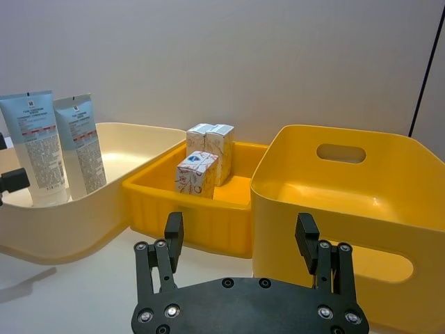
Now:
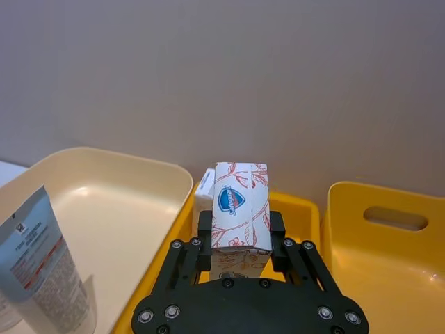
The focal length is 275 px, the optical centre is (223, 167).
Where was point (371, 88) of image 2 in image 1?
[302, 50]
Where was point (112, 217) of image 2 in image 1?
[129, 169]
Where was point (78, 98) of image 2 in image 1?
[113, 84]
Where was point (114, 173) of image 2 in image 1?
[133, 142]
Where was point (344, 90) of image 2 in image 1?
[285, 54]
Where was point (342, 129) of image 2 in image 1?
[289, 84]
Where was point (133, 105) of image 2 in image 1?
[150, 85]
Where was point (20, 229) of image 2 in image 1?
[75, 108]
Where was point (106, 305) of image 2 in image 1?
hidden
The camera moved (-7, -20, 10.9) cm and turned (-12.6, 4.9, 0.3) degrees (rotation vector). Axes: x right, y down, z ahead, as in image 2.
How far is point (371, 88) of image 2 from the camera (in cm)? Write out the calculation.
Same point in image 1: (302, 50)
Lens distortion: small
Corrected for the turn = (302, 50) rotated by (12.6, -4.9, -0.3) degrees = (285, -27)
Parallax in y = -27 − 88 = -115 px
Pixels from centre = -27 − 167 = -194 px
Depth = (focal length × move down − pixels from centre × move ahead) ÷ parallax = (275 × (-20) − (-194) × 10.9) ÷ (-115) = (-5500 − (-2114.6)) ÷ (-115) = -3385.4 ÷ (-115) = 29.4 cm
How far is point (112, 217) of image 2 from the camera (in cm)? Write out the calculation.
Same point in image 1: (129, 169)
Lens distortion: small
Corrected for the turn = (129, 169) rotated by (12.6, -4.9, -0.3) degrees = (99, 107)
Parallax in y = 107 − 217 = -110 px
Pixels from centre = 107 − 167 = -60 px
Depth = (focal length × move down − pixels from centre × move ahead) ÷ parallax = (275 × (-20) − (-60) × 10.9) ÷ (-110) = (-5500 − (-654)) ÷ (-110) = -4846 ÷ (-110) = 44.1 cm
